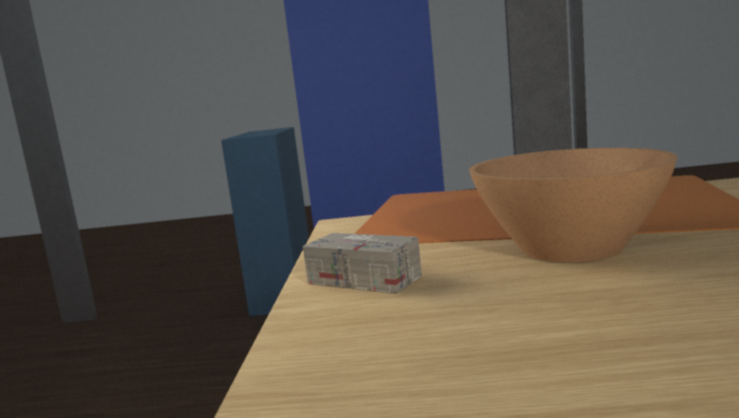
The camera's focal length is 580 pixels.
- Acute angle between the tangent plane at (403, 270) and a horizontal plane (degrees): 90°
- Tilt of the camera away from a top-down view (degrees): 79°
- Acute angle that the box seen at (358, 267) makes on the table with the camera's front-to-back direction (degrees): 56°
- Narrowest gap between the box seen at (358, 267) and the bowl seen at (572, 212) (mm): 52 millimeters
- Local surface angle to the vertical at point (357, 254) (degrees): 1°
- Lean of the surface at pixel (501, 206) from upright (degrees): 27°
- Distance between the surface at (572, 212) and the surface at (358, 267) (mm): 132 millimeters
